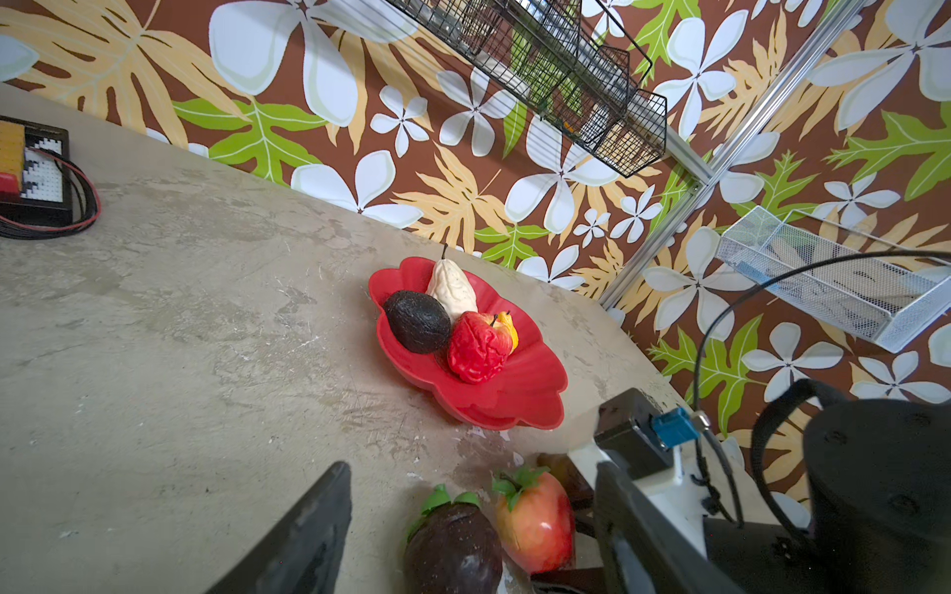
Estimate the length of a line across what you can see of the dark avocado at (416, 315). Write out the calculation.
Physical size ≈ 7.1 cm
Edge pixels: (403, 290), (434, 351)
Size in pixels = √((434 − 403)² + (351 − 290)²) = 68 px
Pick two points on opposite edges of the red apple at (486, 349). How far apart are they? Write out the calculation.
Physical size ≈ 6.6 cm
Edge pixels: (450, 343), (509, 353)
Size in pixels = √((509 − 450)² + (353 − 343)²) = 60 px
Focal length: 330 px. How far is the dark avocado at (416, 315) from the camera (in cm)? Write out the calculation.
Depth = focal length × physical size / size in pixels = 330 × 7.1 / 68 = 34.5 cm
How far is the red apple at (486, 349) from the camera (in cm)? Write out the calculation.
Depth = focal length × physical size / size in pixels = 330 × 6.6 / 60 = 36.3 cm
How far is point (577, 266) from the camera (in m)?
0.886
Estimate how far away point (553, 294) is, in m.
0.788
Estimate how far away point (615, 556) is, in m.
0.083
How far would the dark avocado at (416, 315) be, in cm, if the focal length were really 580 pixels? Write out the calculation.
Depth = focal length × physical size / size in pixels = 580 × 7.1 / 68 = 60.6 cm
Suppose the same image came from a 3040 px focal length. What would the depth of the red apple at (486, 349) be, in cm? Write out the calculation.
Depth = focal length × physical size / size in pixels = 3040 × 6.6 / 60 = 334.4 cm
